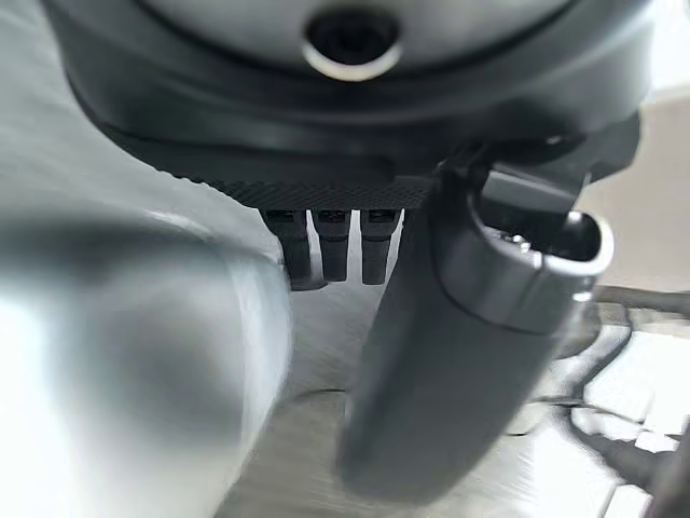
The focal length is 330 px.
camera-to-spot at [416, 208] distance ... 0.074 metres.
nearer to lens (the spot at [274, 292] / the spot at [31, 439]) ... The spot at [31, 439].
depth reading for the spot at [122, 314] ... 0.063 metres.
